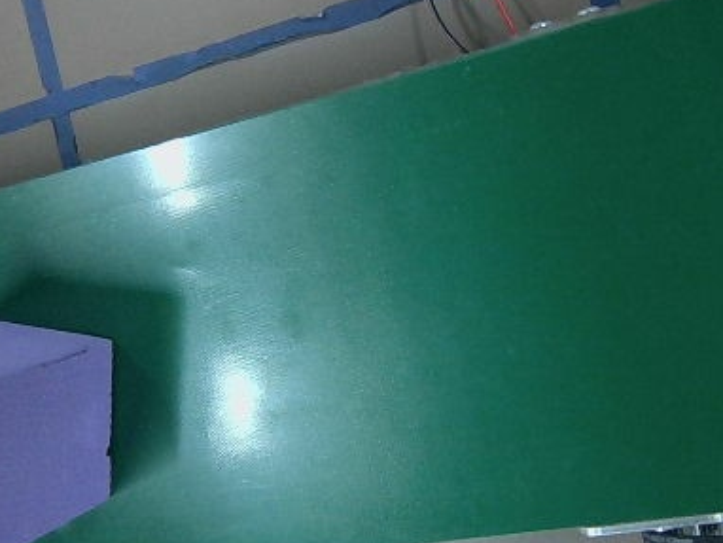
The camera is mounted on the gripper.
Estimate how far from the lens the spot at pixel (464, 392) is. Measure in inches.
Depth: 10.8 inches.

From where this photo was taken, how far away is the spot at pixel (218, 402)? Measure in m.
0.303 meters from the camera.

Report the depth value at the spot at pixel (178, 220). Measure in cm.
Close to 30.0 centimeters.

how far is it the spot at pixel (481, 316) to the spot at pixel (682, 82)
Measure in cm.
approx 9.0 centimeters

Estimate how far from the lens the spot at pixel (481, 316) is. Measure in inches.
I'd say 10.6 inches.

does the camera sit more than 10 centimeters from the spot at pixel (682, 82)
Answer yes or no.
yes

